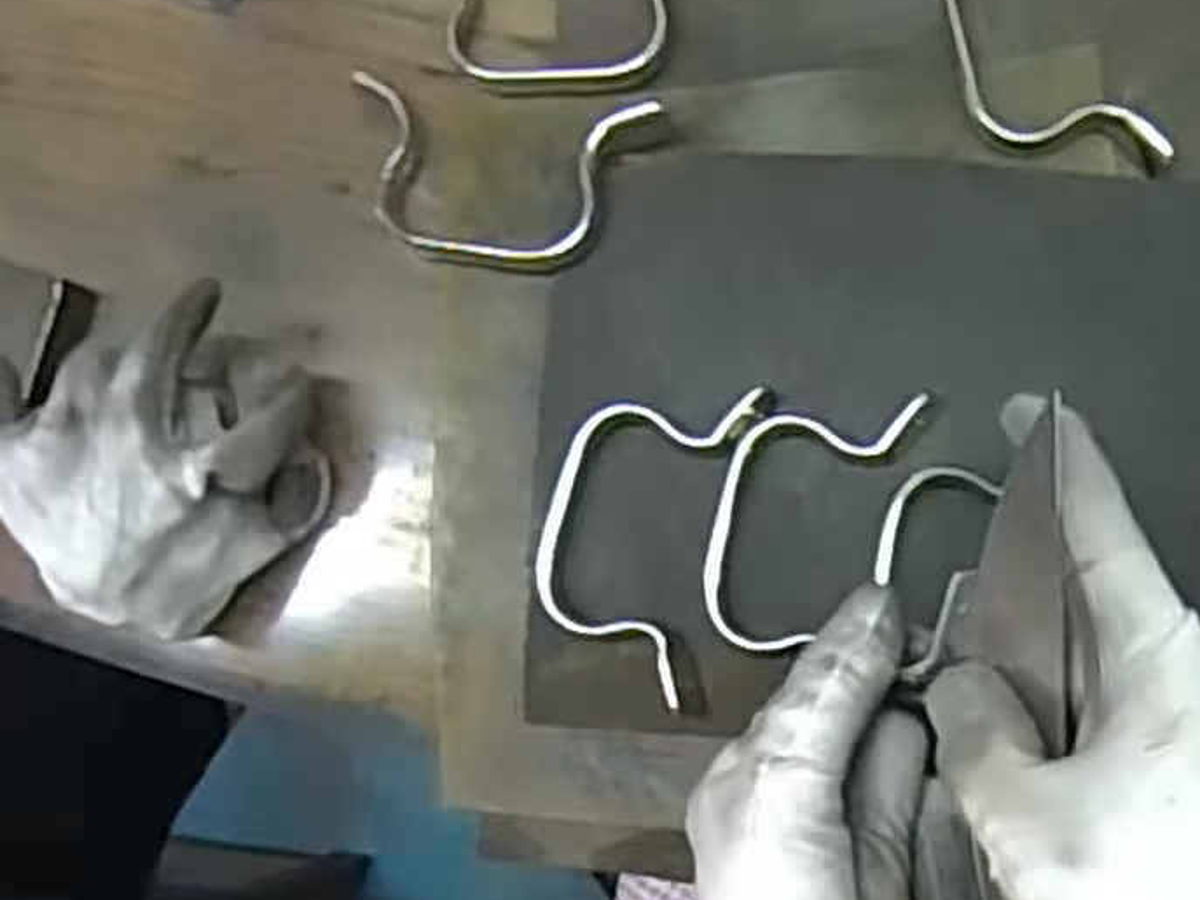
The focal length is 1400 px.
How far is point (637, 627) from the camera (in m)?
0.41
